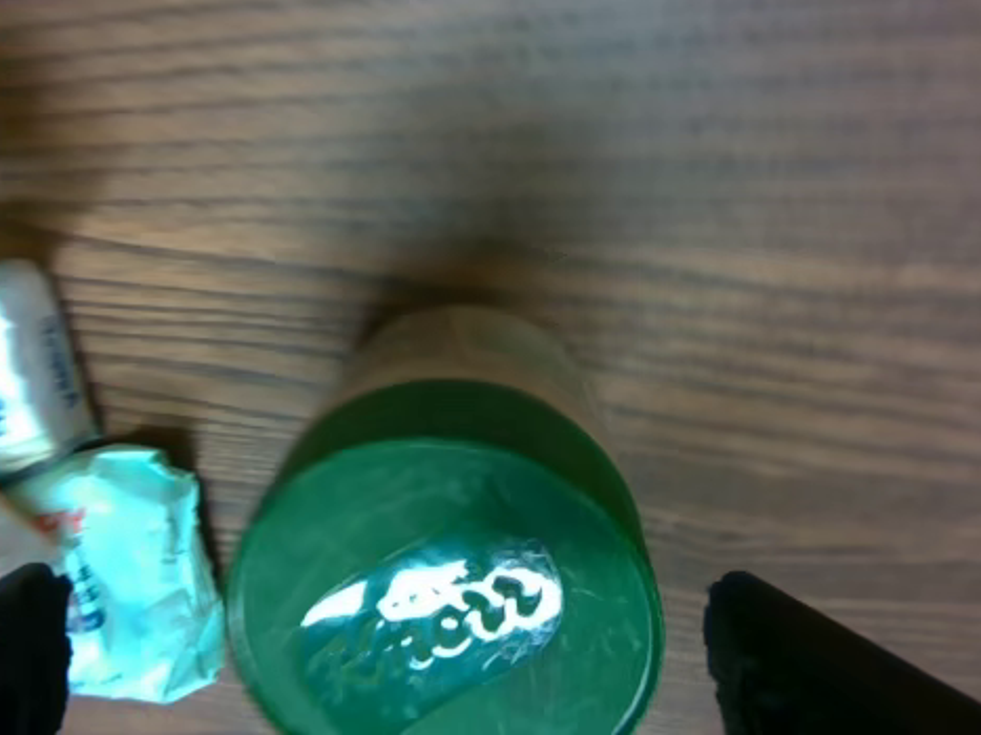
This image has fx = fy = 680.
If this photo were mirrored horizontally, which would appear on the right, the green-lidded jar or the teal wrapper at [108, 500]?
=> The teal wrapper
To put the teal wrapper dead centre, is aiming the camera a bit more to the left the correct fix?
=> Yes
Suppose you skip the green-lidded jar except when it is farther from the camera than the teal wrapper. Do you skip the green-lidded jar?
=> Yes
